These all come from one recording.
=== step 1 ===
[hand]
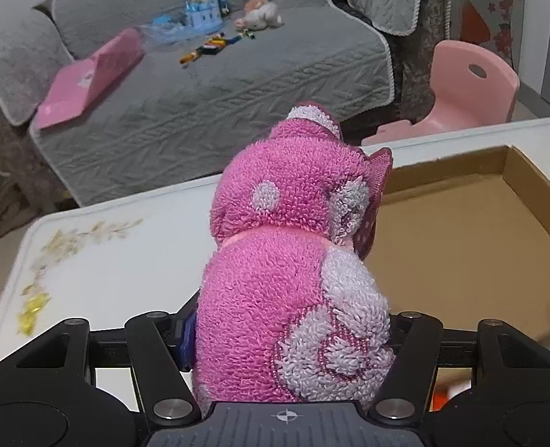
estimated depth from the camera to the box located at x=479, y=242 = 34.8 centimetres.
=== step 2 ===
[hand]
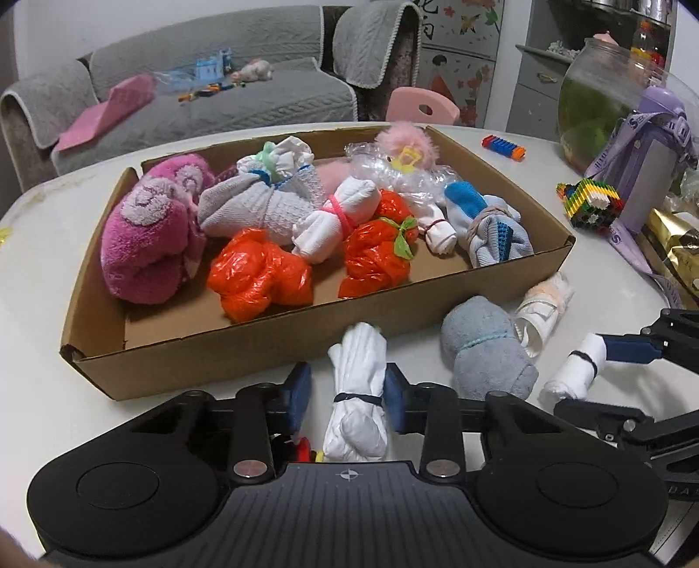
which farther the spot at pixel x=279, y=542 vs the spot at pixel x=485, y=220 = The spot at pixel x=485, y=220.
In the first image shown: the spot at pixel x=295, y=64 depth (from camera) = 98.9 centimetres.
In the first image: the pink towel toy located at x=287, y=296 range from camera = 9.7 centimetres.
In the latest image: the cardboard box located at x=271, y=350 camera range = 15.5 centimetres.
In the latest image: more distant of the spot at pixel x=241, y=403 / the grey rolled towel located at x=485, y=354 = The grey rolled towel located at x=485, y=354.
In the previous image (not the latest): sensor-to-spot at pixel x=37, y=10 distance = 114.6 centimetres.
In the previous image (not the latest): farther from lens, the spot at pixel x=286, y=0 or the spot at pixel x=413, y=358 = The spot at pixel x=286, y=0.
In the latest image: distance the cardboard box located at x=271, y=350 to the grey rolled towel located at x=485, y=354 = 10.3 centimetres.
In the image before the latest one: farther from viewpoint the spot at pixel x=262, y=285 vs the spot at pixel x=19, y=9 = The spot at pixel x=19, y=9.
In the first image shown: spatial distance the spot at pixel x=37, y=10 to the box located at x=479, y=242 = 169.8 centimetres.
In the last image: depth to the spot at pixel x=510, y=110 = 113.5 centimetres.
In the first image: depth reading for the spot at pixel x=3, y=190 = 156.9 centimetres.
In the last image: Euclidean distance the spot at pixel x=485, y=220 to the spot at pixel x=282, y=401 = 17.6 centimetres.
